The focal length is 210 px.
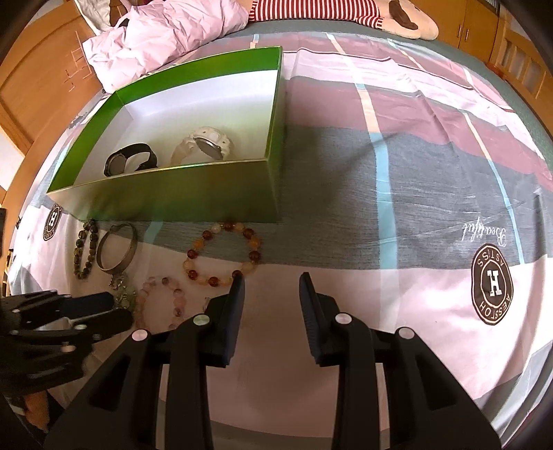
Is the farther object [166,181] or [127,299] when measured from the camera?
[127,299]

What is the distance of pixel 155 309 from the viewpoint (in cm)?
14.9

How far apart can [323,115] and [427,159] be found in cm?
13.2

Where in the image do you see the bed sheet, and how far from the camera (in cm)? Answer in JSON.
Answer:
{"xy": [431, 193], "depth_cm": 16.4}

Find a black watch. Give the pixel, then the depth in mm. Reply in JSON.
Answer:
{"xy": [129, 163], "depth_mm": 233}

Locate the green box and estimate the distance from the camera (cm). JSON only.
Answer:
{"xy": [194, 193], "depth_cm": 13.7}

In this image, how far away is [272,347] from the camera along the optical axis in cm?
13.0

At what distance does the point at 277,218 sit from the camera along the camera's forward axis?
16.5 cm

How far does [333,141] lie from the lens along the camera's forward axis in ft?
0.668

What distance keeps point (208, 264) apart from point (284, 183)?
9.4 cm

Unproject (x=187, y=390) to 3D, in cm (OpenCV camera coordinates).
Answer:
(-2.4, 4.7, 4.3)

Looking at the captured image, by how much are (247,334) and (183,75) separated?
31.7cm

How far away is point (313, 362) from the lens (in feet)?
0.400

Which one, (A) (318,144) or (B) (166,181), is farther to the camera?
(A) (318,144)

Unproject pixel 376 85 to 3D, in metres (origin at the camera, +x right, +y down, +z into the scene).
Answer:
(0.162, -0.221, 0.253)

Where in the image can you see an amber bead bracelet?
(223, 252)

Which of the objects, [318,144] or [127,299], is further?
[318,144]

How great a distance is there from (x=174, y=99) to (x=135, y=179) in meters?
0.219

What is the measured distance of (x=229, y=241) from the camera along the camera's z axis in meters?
0.168

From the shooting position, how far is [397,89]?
0.808 feet

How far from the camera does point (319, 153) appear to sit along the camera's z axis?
197mm

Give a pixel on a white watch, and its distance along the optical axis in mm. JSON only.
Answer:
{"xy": [207, 147], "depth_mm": 185}
